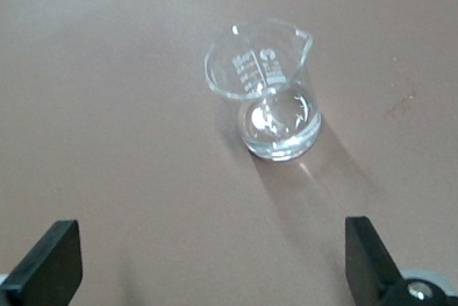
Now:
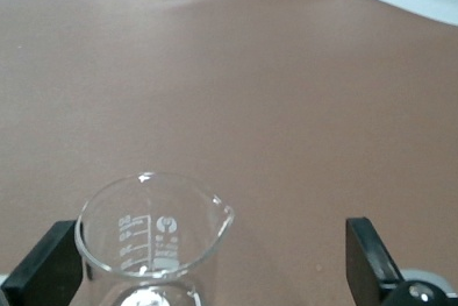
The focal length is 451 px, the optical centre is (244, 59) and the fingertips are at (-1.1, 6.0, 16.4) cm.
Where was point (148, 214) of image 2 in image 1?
[251, 50]
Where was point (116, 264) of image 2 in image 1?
[241, 88]
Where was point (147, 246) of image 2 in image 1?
[258, 71]
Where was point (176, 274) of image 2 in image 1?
[284, 85]
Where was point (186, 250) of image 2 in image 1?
[286, 68]
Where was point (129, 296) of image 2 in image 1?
[256, 106]
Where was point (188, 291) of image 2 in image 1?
[295, 96]
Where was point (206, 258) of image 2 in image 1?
[300, 73]
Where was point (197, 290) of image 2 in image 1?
[301, 93]
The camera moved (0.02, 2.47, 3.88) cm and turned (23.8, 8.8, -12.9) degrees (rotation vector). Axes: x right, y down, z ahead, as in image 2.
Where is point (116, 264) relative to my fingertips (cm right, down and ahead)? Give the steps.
In image 1: (241, 88)
Lens distortion: small, but the parallax is too slight for a reliable depth
Depth by eye ~ 17.5 cm
Right of the camera = (x - centre x) * depth / focal length = (116 - 244) * 17.5 / 451 = -5.0 cm
Down from the camera = (y - centre y) * depth / focal length = (264 - 59) * 17.5 / 451 = 8.0 cm
From the fingertips = (right, down, depth) - fingertips = (-5.0, 8.0, 17.5) - (-1.1, 6.0, 16.4) = (-3.9, 2.0, 1.1) cm
Between the fingers? no
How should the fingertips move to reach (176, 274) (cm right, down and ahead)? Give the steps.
In image 1: (284, 85)
Lens distortion: small, but the parallax is too slight for a reliable depth
Depth by eye ~ 16.6 cm
Right of the camera = (x - centre x) * depth / focal length = (176 - 244) * 16.6 / 451 = -2.5 cm
Down from the camera = (y - centre y) * depth / focal length = (274 - 59) * 16.6 / 451 = 7.9 cm
From the fingertips = (right, down, depth) - fingertips = (-2.5, 7.9, 16.6) - (-1.1, 6.0, 16.4) = (-1.4, 1.9, 0.2) cm
Between the fingers? no
